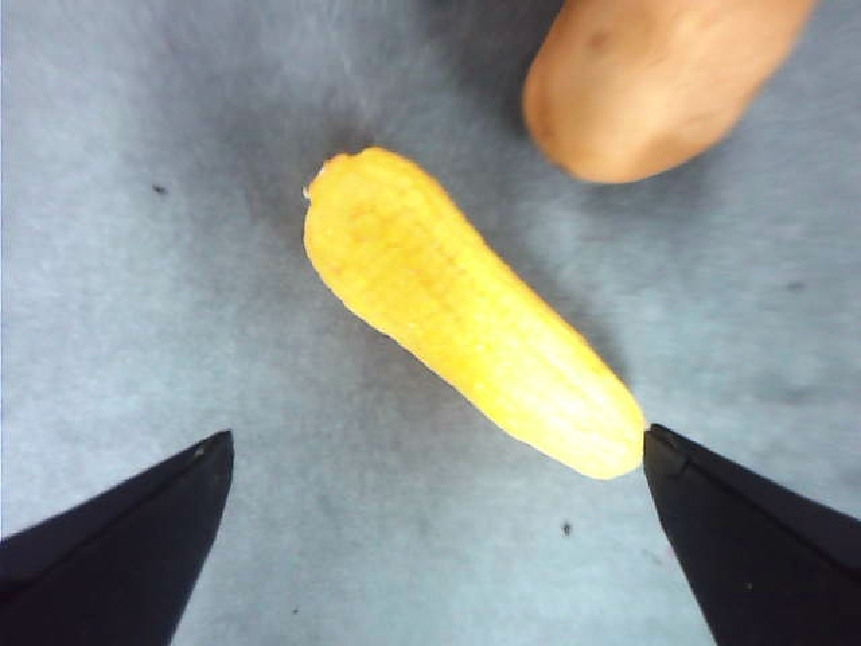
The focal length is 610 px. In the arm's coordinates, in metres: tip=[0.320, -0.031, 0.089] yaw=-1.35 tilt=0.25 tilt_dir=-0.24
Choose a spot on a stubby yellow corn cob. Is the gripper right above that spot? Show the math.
Stubby yellow corn cob: pixel (464, 308)
Spot straight below the gripper: (415, 372)
Error right in the picture ≈ 0.011 m
Error up in the picture ≈ 0.026 m
Picture right, in the arm's axes = (cos(yaw), sin(yaw)) = (cos(-1.35), sin(-1.35)) = (0.219, -0.976)
Picture up, in the arm's axes = (-sin(yaw), cos(yaw)) = (0.976, 0.219)
Move = error right × picture right + error up × picture up = 0.011 × (0.219, -0.976) + 0.026 × (0.976, 0.219) = (0.028, -0.005) m
Goal = tip + move = (0.320, -0.031) + (0.028, -0.005) = (0.348, -0.036) m
Length of the move = √(0.028² + (-0.005)²) = 0.028 m
Lined up (within 0.02 m)? 0.028 ≥ 0.02, so no
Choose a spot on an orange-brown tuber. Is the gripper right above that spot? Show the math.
Orange-brown tuber: pixel (653, 80)
Spot straight below the gripper: (415, 372)
Error right in the picture ≈ 0.057 m
Error up in the picture ≈ 0.085 m
Picture right, in the arm's axes = (cos(yaw), sin(yaw)) = (cos(-1.35), sin(-1.35)) = (0.219, -0.976)
Picture up, in the arm's axes = (-sin(yaw), cos(yaw)) = (0.976, 0.219)
Move = error right × picture right + error up × picture up = 0.057 × (0.219, -0.976) + 0.085 × (0.976, 0.219) = (0.095, -0.037) m
Goal = tip + move = (0.320, -0.031) + (0.095, -0.037) = (0.415, -0.068) m
Length of the move = √(0.095² + (-0.037)²) = 0.102 m
Lined up (within 0.02 m)? 0.102 ≥ 0.02, so no
